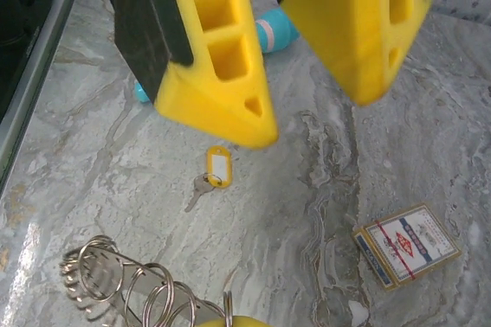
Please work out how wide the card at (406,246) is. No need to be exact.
57 millimetres
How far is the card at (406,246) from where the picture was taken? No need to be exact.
301 millimetres
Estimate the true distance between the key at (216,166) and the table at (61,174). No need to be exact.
134 millimetres
